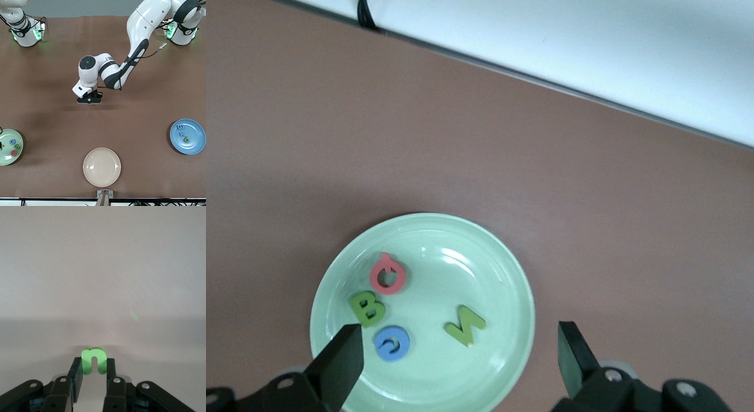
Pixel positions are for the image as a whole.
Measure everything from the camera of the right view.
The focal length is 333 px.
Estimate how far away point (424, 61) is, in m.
0.331
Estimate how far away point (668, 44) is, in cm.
36.0
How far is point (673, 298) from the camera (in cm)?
36.7
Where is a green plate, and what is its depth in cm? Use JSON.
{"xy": [501, 275], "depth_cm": 31.9}
